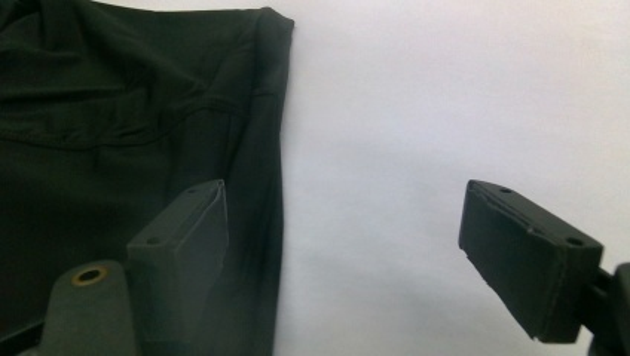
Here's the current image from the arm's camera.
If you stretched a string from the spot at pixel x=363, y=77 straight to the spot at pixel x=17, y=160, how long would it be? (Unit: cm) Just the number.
19.9
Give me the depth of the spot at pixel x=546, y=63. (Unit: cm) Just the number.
20.6
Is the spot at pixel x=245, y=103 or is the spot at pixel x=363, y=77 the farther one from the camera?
spot at pixel x=363, y=77
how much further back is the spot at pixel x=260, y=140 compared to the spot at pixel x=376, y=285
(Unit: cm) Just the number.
3.4
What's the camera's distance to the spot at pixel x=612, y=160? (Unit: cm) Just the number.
15.8
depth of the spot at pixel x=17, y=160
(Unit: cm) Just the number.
16.8
